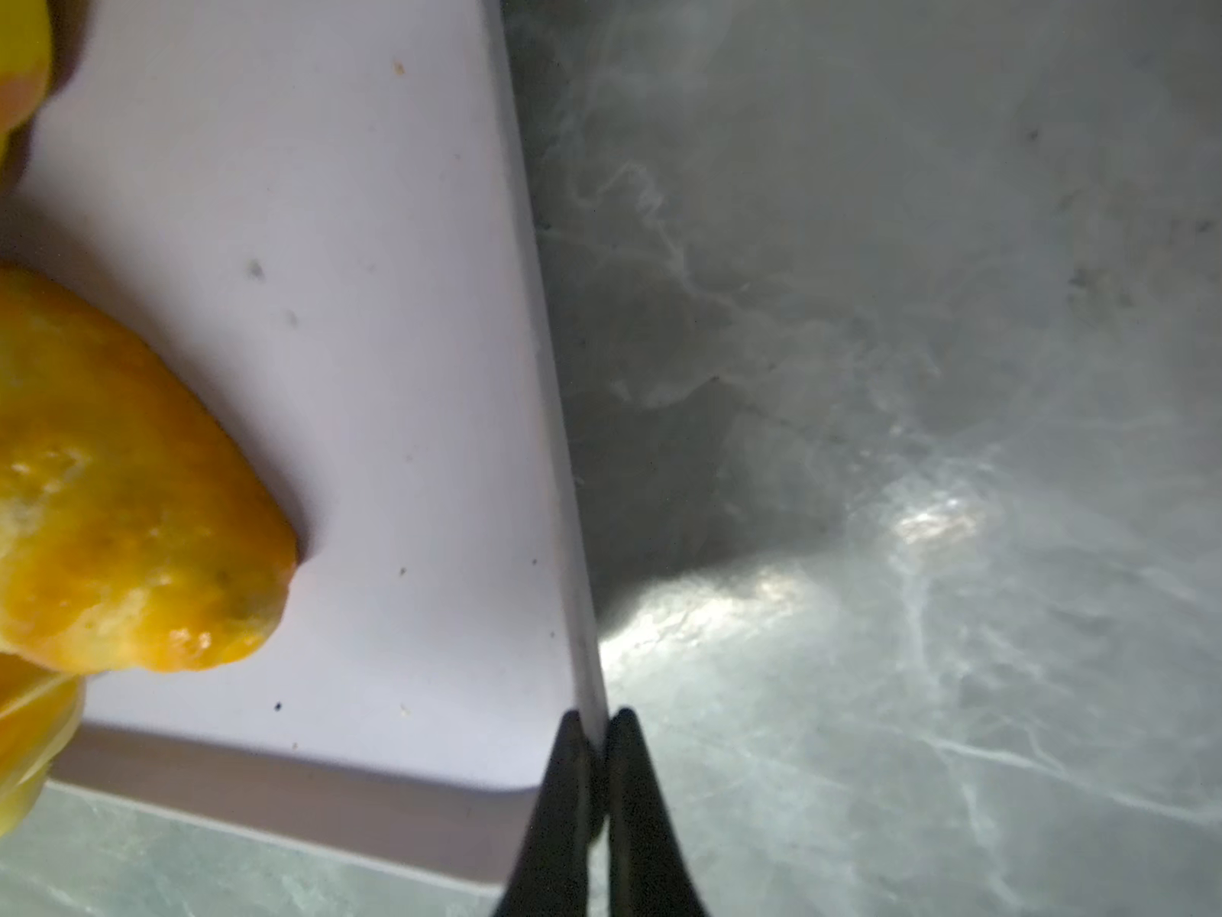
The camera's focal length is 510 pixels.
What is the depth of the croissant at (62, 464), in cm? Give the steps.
Actual size ≈ 7.8 cm
Opposite edges: (62, 288), (62, 671)
Apparent size = 671 − 288 = 383 px
Depth = focal length × actual size / apparent size = 510 × 7.8 / 383 = 10.4 cm
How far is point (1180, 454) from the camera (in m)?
0.09
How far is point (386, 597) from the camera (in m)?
0.12
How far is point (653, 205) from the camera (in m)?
0.10
